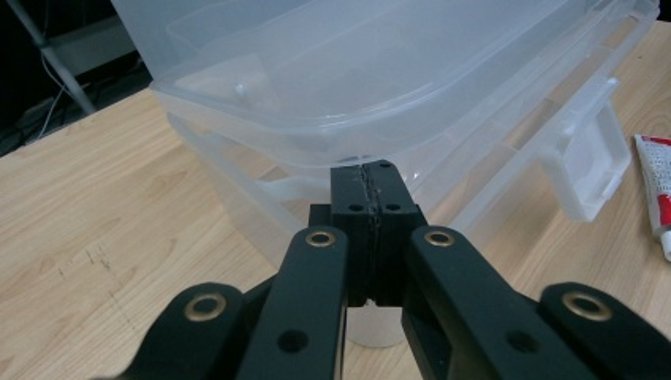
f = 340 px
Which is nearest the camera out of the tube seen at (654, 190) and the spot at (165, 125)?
tube seen at (654, 190)
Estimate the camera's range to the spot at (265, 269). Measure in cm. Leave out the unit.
24
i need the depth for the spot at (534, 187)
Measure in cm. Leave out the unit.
27
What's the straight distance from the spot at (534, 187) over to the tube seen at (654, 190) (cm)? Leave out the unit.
8
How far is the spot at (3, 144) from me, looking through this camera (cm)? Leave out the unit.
150
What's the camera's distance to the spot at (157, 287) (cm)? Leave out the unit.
24
